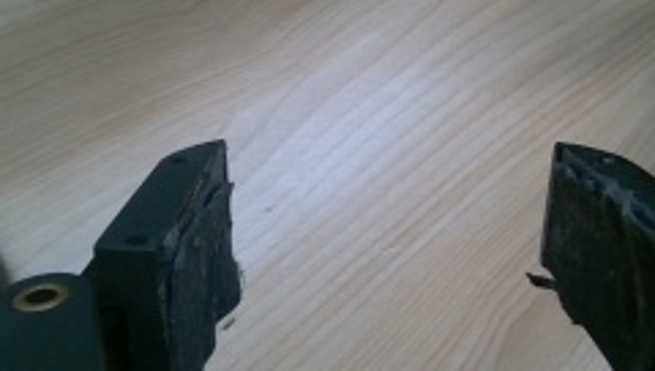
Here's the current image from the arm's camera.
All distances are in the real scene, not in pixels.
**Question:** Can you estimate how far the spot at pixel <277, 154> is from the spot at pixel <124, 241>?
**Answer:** 0.142 m

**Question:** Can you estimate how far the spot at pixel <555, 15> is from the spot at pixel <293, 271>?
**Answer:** 0.177 m

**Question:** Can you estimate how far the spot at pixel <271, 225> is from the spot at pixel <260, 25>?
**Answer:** 0.083 m

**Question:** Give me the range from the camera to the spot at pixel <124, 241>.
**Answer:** 0.074 m

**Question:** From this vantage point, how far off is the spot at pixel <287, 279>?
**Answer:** 0.197 m

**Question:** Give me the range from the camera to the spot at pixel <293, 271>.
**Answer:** 0.199 m

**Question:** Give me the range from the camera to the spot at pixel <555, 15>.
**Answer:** 0.275 m

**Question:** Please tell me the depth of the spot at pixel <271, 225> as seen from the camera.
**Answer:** 0.203 m

